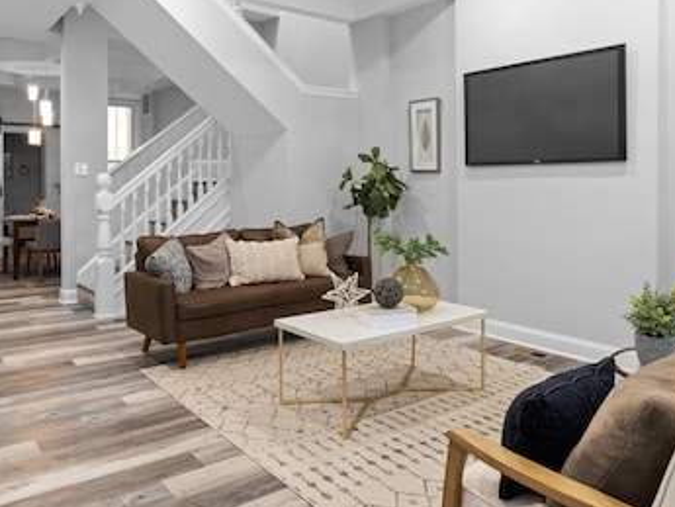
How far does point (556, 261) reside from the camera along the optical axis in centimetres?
434

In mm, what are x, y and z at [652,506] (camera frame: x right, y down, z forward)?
(610, 486, 1225)

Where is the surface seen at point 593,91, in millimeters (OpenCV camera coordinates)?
(1658, -1051, 3962)

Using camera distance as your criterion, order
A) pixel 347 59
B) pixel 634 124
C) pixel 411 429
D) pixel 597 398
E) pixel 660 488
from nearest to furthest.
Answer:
pixel 660 488
pixel 597 398
pixel 411 429
pixel 634 124
pixel 347 59

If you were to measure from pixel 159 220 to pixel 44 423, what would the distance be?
3053mm

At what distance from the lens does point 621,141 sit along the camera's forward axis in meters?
3.85

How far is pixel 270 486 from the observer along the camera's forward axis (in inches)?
100

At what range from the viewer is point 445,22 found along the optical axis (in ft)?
16.9

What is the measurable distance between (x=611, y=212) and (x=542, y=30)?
1.36 metres

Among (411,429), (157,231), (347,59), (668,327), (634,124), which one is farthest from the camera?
(347,59)

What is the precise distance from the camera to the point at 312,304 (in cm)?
459

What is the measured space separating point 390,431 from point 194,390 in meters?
1.22

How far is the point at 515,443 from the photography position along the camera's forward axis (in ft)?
4.95

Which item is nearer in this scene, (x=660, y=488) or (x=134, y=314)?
(x=660, y=488)

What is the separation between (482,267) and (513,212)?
53cm

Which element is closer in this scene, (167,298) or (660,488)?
(660,488)

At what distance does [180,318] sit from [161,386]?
1.52 ft

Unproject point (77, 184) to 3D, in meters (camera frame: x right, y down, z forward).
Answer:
(-2.52, -0.67, 6.17)

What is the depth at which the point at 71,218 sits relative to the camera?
6.22 meters

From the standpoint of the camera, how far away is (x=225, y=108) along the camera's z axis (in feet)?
19.0

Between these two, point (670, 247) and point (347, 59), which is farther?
point (347, 59)

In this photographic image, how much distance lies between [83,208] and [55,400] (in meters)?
3.15

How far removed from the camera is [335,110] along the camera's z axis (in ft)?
19.3
